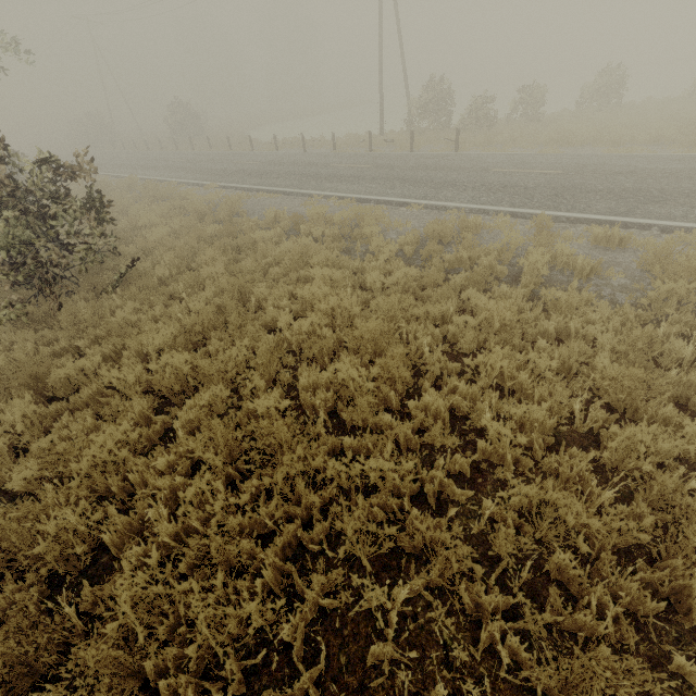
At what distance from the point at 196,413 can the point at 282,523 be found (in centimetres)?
189

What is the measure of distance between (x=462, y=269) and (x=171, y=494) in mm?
6442

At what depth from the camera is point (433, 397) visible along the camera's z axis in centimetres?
420

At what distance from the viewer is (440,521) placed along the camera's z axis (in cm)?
319

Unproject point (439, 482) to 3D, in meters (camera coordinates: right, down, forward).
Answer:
(0.95, 1.39, 3.60)

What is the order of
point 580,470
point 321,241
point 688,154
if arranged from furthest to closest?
1. point 688,154
2. point 321,241
3. point 580,470

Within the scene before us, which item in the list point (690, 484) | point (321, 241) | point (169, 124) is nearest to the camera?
point (690, 484)

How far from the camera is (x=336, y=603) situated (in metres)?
2.86

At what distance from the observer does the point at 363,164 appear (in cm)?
1546

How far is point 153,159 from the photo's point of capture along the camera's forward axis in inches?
992

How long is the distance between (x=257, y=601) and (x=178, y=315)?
5.30 metres

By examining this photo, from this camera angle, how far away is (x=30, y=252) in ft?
21.9

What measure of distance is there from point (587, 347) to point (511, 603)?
3.59m

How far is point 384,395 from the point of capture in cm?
456

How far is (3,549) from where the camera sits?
3312 mm

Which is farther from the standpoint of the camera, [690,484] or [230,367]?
[230,367]

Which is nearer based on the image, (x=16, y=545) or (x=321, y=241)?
(x=16, y=545)

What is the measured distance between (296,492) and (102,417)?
11.3 ft

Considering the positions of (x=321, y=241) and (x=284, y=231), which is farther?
(x=284, y=231)

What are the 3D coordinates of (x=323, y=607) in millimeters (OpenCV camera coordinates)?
(-209, 2218, 2977)

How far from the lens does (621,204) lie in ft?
27.9
